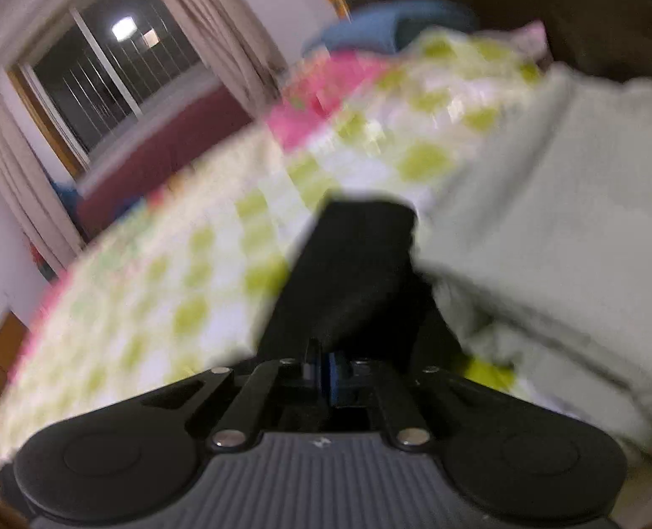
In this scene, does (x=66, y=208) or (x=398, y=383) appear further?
(x=66, y=208)

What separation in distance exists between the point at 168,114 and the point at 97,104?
2.542 feet

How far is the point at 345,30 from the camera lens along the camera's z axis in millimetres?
566

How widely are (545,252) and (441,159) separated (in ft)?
0.776

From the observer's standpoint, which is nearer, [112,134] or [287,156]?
[287,156]

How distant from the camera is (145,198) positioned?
6.125 feet

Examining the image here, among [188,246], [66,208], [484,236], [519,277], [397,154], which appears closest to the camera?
[519,277]

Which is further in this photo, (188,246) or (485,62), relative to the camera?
(188,246)

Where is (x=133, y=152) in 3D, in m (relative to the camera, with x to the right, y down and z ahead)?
(-1.322, -0.784, 1.753)

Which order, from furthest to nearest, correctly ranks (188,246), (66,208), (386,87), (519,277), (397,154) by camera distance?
(66,208) > (188,246) > (386,87) > (397,154) > (519,277)

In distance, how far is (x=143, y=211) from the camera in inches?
39.42

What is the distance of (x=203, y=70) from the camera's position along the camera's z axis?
1.752 m

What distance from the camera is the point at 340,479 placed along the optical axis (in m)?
0.043

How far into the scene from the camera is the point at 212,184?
2.385 ft

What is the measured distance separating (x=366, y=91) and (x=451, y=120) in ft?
0.683

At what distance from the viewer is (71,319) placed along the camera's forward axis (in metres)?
0.620

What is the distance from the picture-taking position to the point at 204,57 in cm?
156.6

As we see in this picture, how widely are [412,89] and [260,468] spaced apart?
511 mm

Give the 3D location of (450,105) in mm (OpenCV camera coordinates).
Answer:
(167, -216, 357)

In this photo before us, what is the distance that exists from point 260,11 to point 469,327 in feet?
7.609

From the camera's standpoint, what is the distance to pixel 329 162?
0.473 m

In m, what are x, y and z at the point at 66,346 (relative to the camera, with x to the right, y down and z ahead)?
(-0.608, 0.188, 0.520)

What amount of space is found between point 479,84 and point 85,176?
2.553 metres
